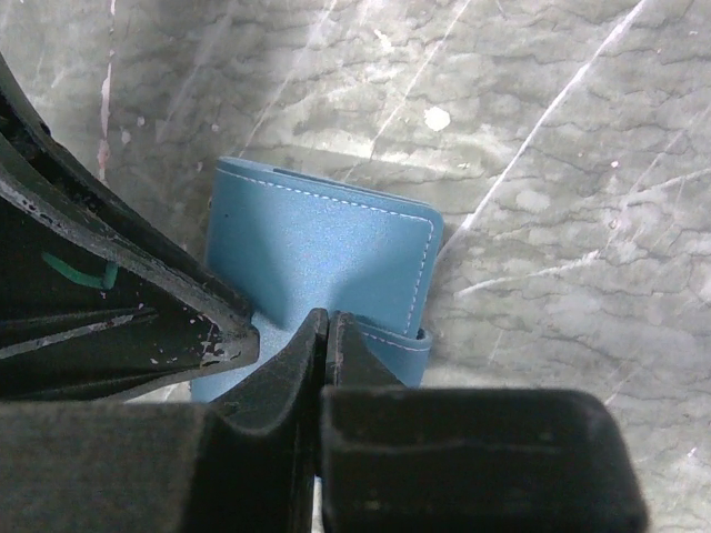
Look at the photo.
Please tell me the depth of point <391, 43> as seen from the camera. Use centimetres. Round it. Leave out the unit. 15
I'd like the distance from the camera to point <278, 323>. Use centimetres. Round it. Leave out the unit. 16
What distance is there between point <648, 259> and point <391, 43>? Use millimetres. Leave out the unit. 105
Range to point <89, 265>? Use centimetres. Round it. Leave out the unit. 11
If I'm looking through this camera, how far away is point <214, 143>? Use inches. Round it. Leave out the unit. 7
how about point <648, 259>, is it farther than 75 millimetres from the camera yes
